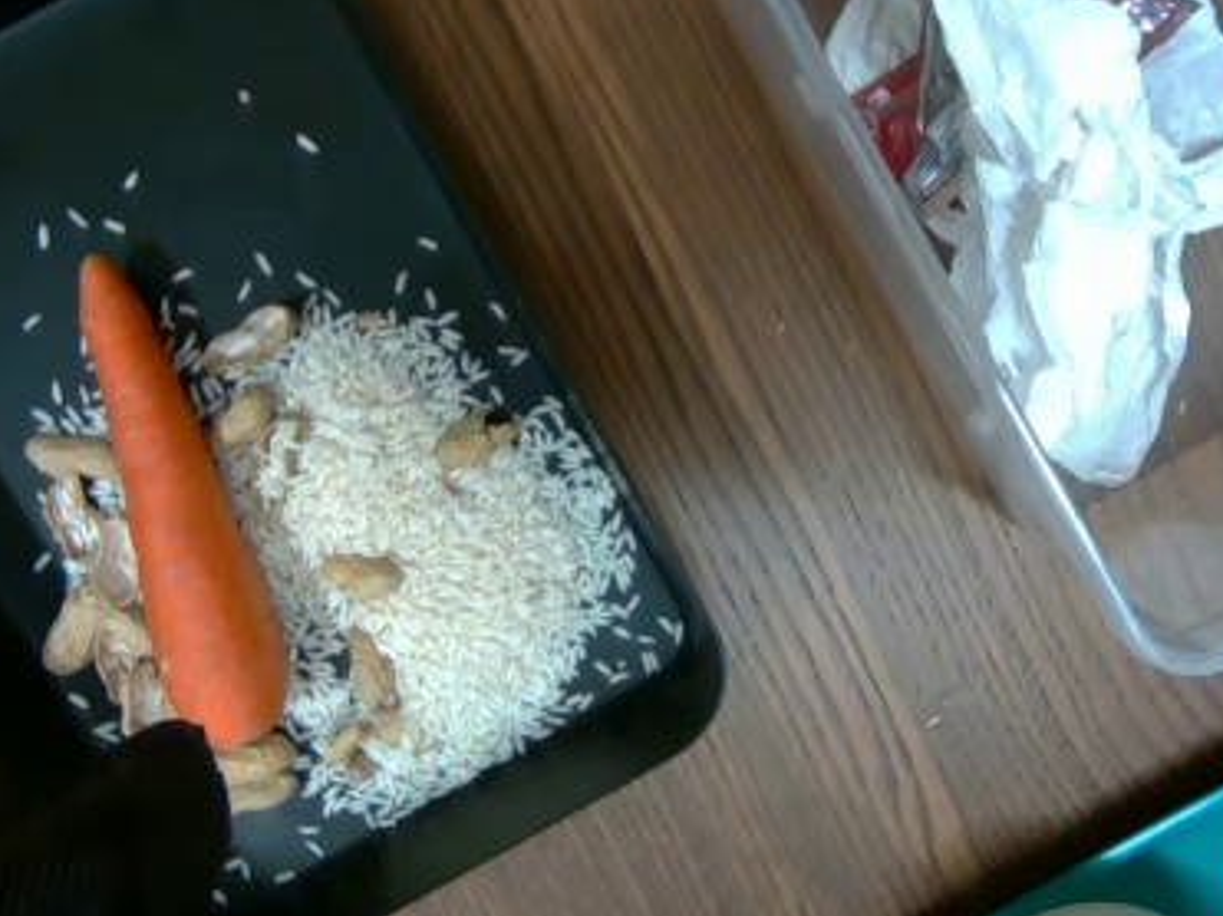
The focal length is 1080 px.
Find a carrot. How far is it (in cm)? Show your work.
Pixel: (215, 627)
Endpoints: (130, 287), (243, 738)
Span in the image = sqrt((243 - 130)**2 + (738 - 287)**2) = 465 px
Real span ~ 12.5 cm
Distance from the camera = focal length * real span / span in the image = 1080 * 12.5 / 465 = 29.0 cm
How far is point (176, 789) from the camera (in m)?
0.088
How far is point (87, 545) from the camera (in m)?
0.295
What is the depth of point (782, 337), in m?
0.313
